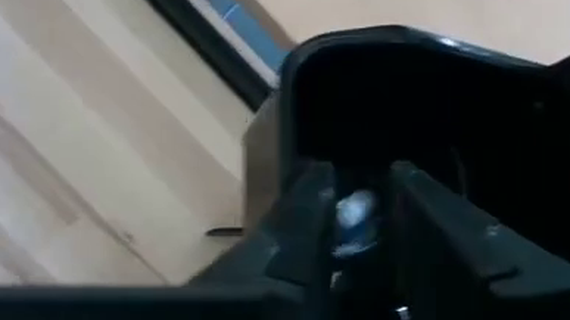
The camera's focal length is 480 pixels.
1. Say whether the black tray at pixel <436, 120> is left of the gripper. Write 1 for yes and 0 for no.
0
